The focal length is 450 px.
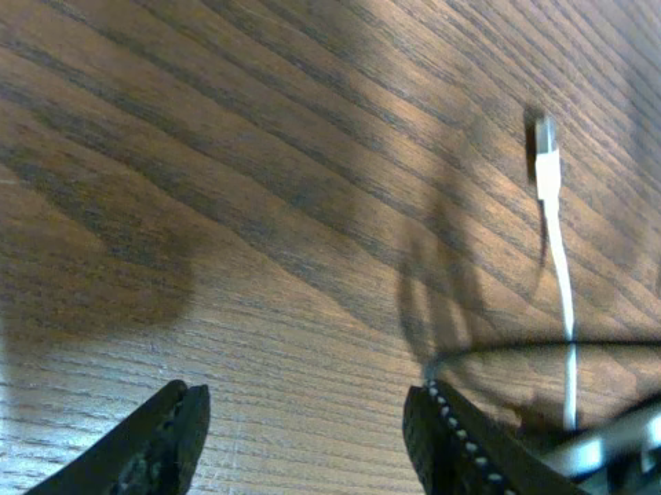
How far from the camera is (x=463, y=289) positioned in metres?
0.161

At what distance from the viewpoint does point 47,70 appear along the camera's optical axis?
9.4 centimetres

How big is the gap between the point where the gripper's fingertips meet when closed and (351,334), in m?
0.048

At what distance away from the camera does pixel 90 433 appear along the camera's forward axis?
0.108 metres

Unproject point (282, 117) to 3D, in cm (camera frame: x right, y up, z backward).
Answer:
(-1.3, 3.5, -12.1)

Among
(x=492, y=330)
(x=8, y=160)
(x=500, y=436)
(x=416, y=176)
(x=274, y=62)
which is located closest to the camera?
(x=500, y=436)

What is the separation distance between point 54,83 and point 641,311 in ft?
0.820

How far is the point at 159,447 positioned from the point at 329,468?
84 mm

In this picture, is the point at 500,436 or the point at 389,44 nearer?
the point at 500,436

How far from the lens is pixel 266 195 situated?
0.399ft

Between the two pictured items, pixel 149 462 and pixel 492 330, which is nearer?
pixel 149 462

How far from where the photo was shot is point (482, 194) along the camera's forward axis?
15.9cm

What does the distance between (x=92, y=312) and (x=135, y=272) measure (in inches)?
0.54

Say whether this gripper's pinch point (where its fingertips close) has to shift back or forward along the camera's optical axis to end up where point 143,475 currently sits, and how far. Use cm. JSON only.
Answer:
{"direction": "back", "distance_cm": 2.5}

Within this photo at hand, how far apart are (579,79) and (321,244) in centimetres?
12.3

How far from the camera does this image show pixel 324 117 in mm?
126

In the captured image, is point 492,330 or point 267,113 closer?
point 267,113

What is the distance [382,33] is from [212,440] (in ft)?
0.416

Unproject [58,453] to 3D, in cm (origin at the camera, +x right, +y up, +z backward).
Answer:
(-6.7, -5.0, -10.5)

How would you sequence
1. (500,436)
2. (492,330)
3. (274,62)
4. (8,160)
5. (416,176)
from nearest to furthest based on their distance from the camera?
(500,436) < (8,160) < (274,62) < (416,176) < (492,330)

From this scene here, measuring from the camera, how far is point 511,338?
0.580 feet

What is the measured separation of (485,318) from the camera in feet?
0.551

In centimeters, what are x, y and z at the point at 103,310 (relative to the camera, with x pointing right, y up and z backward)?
(-5.5, -1.5, -10.6)

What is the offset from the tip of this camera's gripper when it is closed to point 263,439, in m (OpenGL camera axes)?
(-0.014, -0.023, -0.036)

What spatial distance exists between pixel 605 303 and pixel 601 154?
6.6 cm

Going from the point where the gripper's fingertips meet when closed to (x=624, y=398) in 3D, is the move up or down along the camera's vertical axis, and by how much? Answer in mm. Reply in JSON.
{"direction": "down", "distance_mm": 39}

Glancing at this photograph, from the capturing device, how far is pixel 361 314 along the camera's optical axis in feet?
0.465
